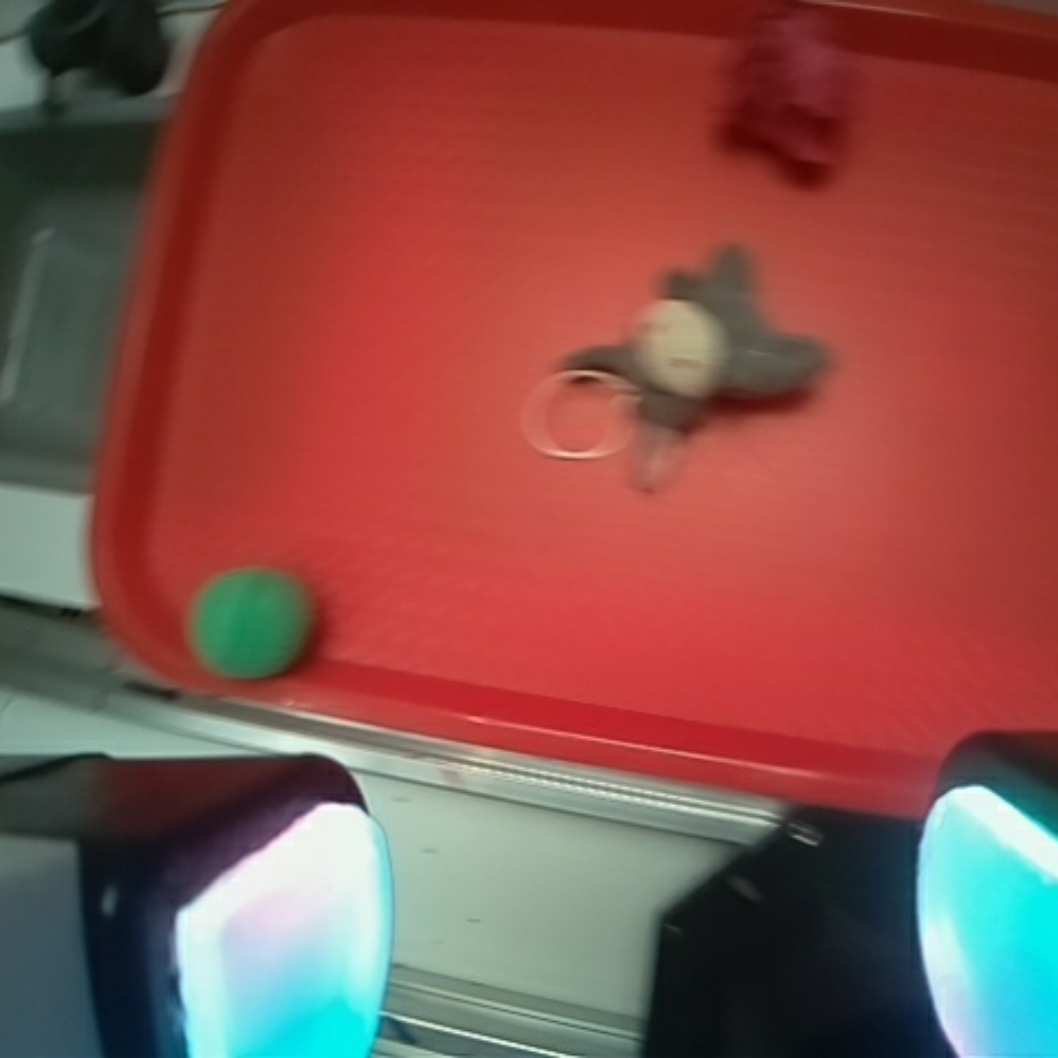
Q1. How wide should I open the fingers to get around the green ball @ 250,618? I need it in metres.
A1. 0.042 metres

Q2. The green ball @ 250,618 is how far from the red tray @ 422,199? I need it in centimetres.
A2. 17.9 centimetres

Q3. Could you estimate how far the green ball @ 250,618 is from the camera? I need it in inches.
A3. 10.1 inches

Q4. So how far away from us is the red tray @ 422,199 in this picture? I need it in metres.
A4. 0.294 metres

